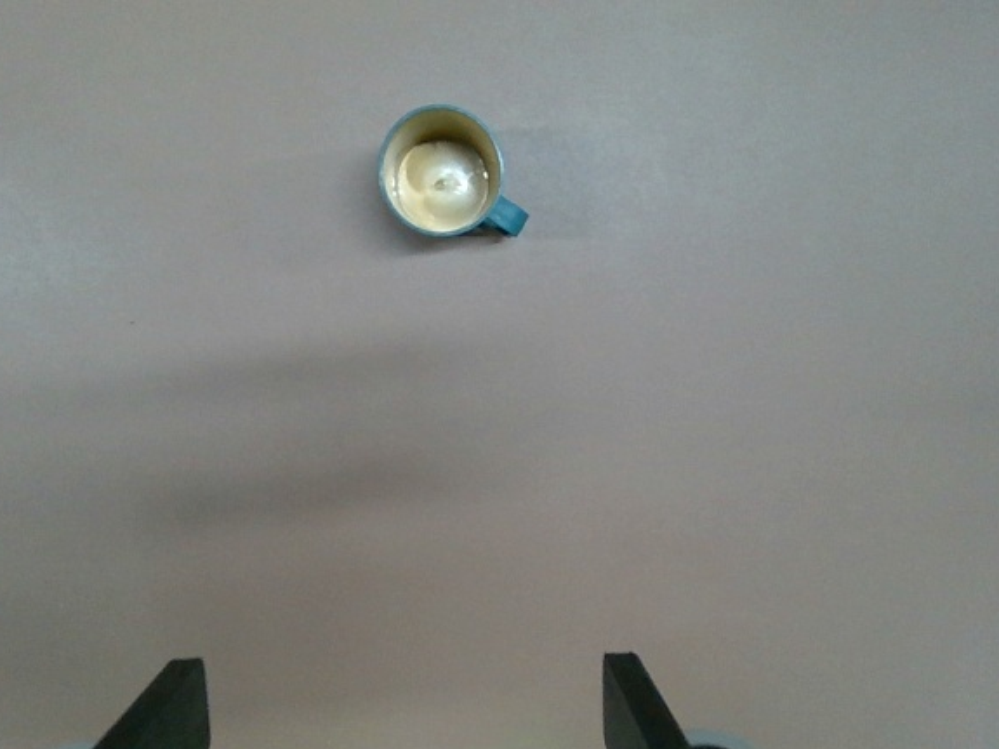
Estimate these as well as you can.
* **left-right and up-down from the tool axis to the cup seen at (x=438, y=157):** 4 mm to the right / 221 mm up.
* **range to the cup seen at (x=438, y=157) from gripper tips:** 444 mm.
